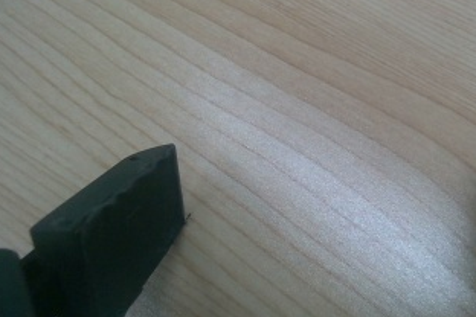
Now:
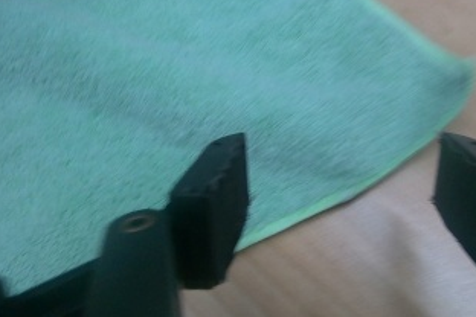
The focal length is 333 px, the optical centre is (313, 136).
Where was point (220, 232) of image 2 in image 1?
on the gripper
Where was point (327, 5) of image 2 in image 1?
out of view
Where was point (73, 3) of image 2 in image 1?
out of view
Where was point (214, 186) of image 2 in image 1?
on the gripper
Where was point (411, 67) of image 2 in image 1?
out of view
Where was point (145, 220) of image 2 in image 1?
on the gripper
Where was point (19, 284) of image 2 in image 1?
out of view
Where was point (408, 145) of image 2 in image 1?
out of view
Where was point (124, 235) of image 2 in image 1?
on the gripper
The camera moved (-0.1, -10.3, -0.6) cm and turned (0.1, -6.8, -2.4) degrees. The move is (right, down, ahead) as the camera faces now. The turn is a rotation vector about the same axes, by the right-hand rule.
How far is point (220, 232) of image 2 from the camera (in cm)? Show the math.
Match in image 1: it moves with the camera, so can't triangulate
Depth by eye ≈ 7.4 cm
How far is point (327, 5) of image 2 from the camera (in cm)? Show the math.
Match in image 1: out of view, so can't triangulate
Depth by eye ≈ 20.7 cm
